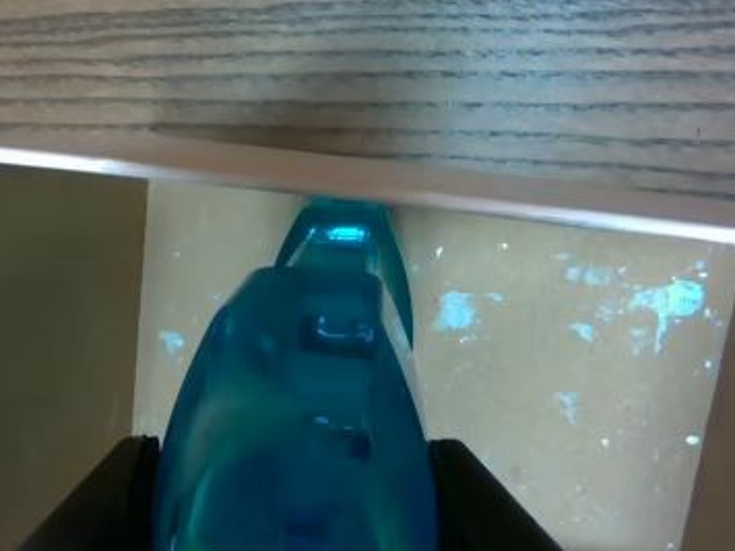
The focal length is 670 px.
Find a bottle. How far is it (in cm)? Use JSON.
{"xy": [292, 492], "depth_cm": 7.3}
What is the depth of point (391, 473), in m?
0.077
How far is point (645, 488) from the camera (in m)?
0.208
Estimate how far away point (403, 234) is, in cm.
20.6
